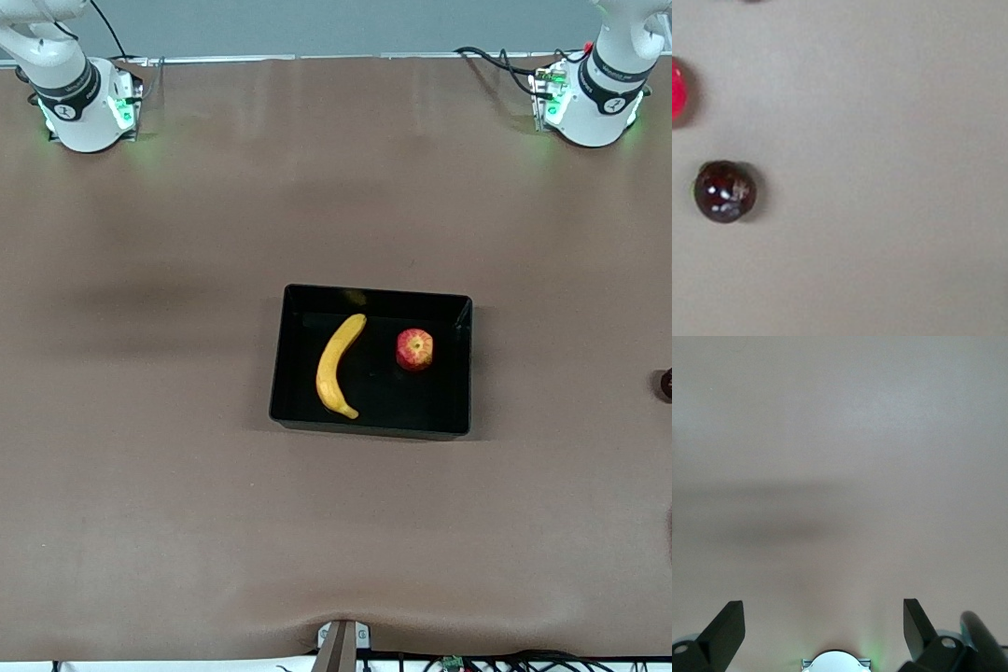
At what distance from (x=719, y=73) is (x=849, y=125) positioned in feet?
0.471

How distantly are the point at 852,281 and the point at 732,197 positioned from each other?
0.492 ft

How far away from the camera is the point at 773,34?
62.3 centimetres

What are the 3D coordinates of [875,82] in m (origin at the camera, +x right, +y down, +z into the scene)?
(0.035, -0.083, 0.611)

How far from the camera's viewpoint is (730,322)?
65.6 cm

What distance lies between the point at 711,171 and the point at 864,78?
17.3 cm

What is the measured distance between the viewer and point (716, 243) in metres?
0.651

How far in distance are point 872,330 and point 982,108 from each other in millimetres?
248

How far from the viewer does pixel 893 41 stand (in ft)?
1.985

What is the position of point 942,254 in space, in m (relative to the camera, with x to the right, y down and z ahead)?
(0.102, 0.086, 0.615)

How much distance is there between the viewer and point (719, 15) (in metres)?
0.631

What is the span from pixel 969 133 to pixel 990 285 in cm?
15.0

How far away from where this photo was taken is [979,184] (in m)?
0.603

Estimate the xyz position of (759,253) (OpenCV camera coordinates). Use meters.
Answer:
(-0.083, 0.088, 0.644)

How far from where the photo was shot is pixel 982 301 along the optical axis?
61.3 centimetres

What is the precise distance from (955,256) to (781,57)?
0.860 feet

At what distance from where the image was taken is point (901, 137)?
611 millimetres

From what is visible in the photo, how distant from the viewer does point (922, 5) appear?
598 mm
